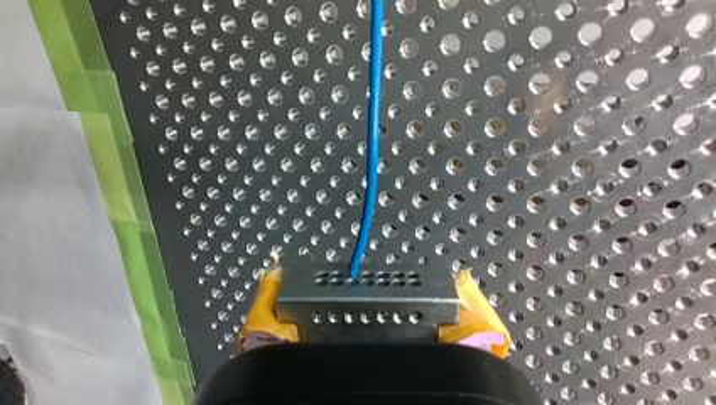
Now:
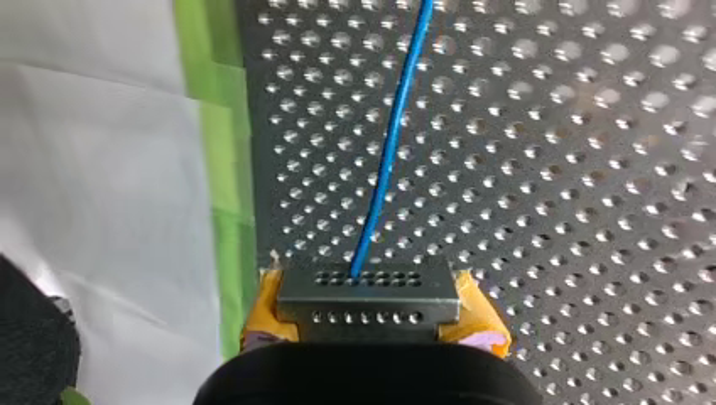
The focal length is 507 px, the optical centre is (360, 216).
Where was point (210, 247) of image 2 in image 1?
[119, 263]
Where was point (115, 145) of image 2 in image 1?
[12, 173]
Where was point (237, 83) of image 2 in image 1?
[111, 88]
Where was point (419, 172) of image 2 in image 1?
[296, 150]
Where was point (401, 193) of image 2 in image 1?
[283, 174]
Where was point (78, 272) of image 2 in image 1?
[8, 314]
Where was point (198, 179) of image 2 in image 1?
[94, 193]
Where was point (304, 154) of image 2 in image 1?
[186, 149]
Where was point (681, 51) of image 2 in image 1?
out of view
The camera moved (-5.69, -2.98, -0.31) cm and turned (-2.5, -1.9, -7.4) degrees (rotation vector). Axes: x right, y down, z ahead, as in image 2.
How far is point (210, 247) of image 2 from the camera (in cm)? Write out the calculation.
Same point in image 1: (119, 263)
Lens distortion: small
Corrected for the turn = (119, 263) rotated by (2.5, 1.9, 7.4) degrees = (137, 210)
Disparity in x = 137 - 210 = -73 px
Pixels from centre = 137 - 360 = -223 px
Depth = (focal length * move right - pixels from centre * move ahead) / disparity = (507 * (-5.69) - (-223) * (-0.31)) / (-73) = (-2884.83 - 69.13) / (-73) = -2953.96 / (-73) = 40.5 cm
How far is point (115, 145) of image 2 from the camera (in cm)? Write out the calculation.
Same point in image 1: (12, 173)
Lens distortion: small
Corrected for the turn = (12, 173) rotated by (2.5, 1.9, 7.4) degrees = (44, 109)
Disparity in x = 44 - 115 = -71 px
Pixels from centre = 44 - 360 = -316 px
Depth = (focal length * move right - pixels from centre * move ahead) / disparity = (507 * (-5.69) - (-316) * (-0.31)) / (-71) = (-2884.83 - 97.96) / (-71) = -2982.79 / (-71) = 42.0 cm
